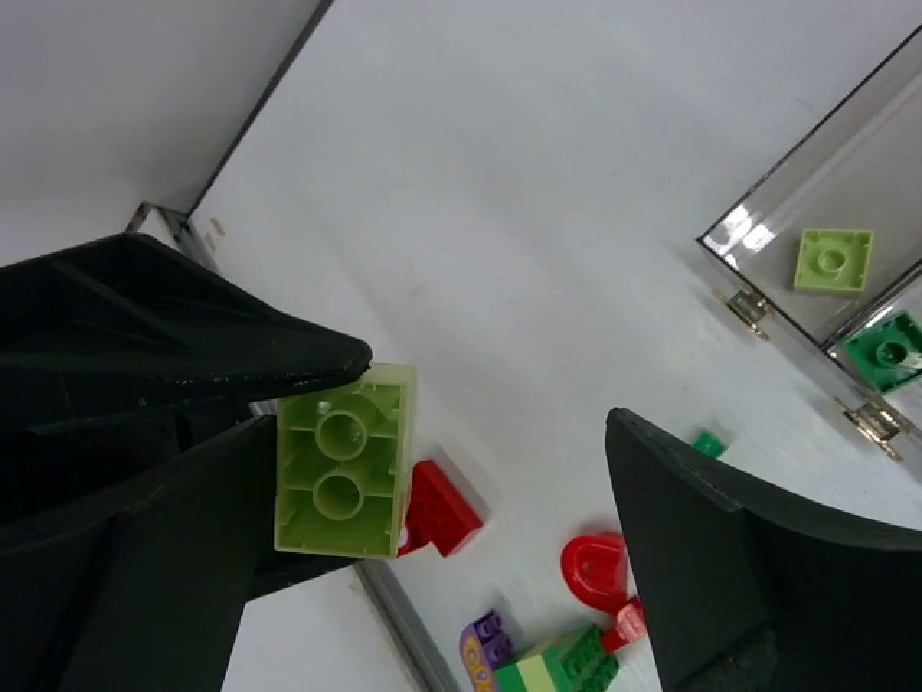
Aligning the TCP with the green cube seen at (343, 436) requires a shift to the left.
